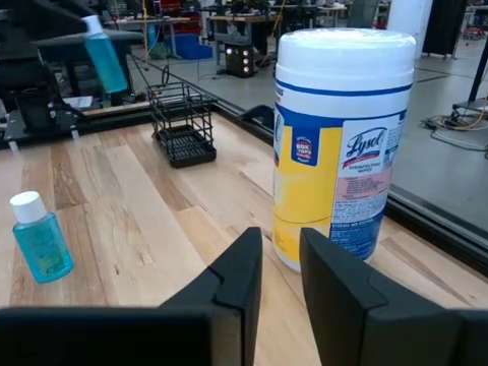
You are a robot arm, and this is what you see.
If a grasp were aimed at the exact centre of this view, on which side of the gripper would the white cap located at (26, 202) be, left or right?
left
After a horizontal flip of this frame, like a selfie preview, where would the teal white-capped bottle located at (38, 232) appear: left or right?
right
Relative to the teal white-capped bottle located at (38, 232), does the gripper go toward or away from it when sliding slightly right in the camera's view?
away from
